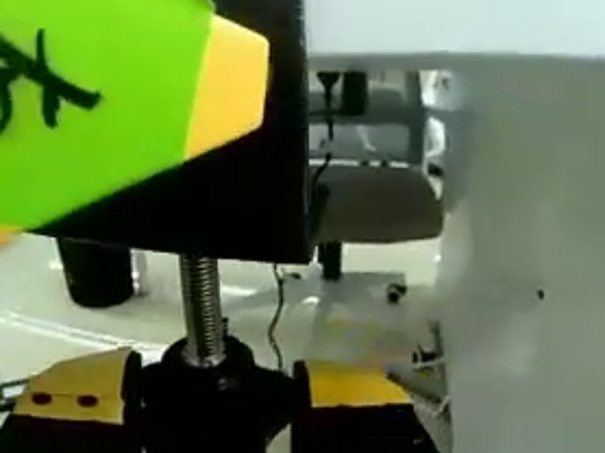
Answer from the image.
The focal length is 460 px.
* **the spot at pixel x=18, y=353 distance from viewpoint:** 105.1 cm
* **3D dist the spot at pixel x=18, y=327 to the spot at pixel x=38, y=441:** 138.4 cm
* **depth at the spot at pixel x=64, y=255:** 130.9 cm
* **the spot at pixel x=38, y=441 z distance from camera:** 6.5 cm
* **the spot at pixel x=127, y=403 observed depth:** 8.4 cm
